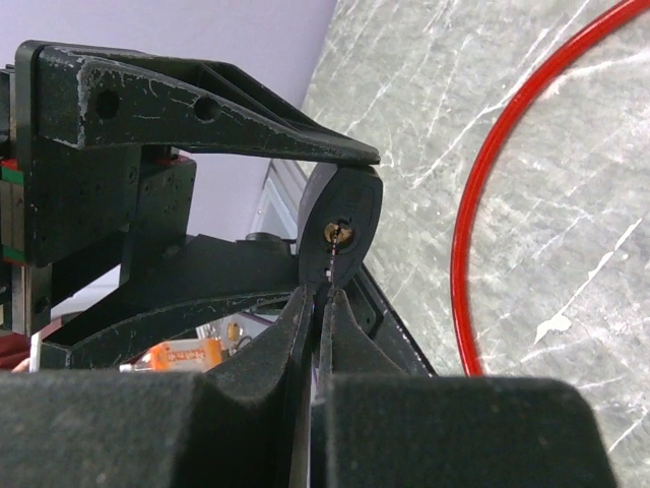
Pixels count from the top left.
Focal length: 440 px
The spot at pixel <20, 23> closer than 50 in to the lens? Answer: Yep.
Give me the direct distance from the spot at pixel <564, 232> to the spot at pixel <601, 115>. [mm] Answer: 84 mm.
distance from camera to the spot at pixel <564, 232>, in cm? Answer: 31.4 cm.
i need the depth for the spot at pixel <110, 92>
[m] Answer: 0.113 m.
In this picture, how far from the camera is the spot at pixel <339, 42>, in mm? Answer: 602 mm.
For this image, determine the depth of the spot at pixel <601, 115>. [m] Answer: 0.294 m.
